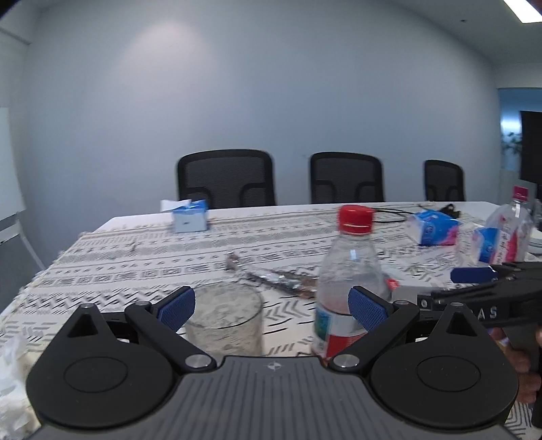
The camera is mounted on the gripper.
- camera to pixel (237, 94) distance pls
(in feet) A rough figure will do. Leave out the unit.
= 5
- I want the depth gap: how far behind the red cap near (356, 219) is pixel (228, 147)? (in feet) A rough figure will do. Leave out the unit.
= 5
- If I drew a straight line from pixel (272, 49) to pixel (462, 263), how long would it be? (in feet) A rough figure will do. Leave out the unit.
= 6
- Not the pixel distance, the real one: how far is pixel (245, 389) from pixel (237, 94)? (in feet) A rough figure will do. Leave out the unit.
= 6
- Quick one: pixel (334, 133) or pixel (462, 263), which is farther out from the camera?
= pixel (334, 133)
- How far back from the lens is pixel (272, 49)? (in feet) A rough figure will do. Leave out the unit.
= 5
